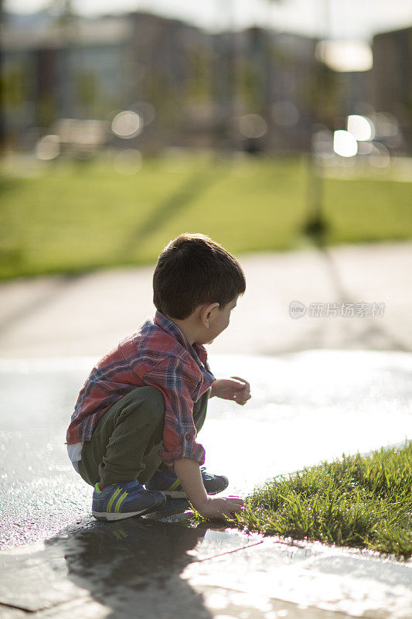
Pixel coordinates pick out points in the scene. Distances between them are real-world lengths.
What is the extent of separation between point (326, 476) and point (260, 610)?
1024 mm

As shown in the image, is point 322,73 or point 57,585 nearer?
point 57,585

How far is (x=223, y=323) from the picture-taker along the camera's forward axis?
2969 millimetres

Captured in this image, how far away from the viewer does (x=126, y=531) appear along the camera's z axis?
288 cm

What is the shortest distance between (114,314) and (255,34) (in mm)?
64653

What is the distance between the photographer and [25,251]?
39.1 feet

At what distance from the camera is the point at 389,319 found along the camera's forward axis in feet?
23.5

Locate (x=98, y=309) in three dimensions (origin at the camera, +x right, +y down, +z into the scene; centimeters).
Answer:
(-90, 0, 780)

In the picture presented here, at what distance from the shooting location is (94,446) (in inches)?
118

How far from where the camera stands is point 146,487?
326cm

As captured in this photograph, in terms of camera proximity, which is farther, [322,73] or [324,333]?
[322,73]

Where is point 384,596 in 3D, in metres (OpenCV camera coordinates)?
(0.45, 0.72, 2.33)

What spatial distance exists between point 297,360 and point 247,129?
155ft

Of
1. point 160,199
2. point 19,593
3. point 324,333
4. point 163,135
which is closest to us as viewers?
point 19,593

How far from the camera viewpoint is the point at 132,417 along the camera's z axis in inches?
112

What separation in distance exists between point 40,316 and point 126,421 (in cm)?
481

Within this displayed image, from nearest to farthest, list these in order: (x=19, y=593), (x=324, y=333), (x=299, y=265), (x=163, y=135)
(x=19, y=593) < (x=324, y=333) < (x=299, y=265) < (x=163, y=135)

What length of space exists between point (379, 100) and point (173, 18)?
17565 mm

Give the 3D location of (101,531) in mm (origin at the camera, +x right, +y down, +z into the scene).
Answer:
(-324, 690, 2885)

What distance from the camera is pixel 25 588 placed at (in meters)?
2.43

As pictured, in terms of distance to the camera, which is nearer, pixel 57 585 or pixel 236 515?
pixel 57 585

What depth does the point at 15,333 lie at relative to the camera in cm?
680

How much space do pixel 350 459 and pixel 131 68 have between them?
5399 cm
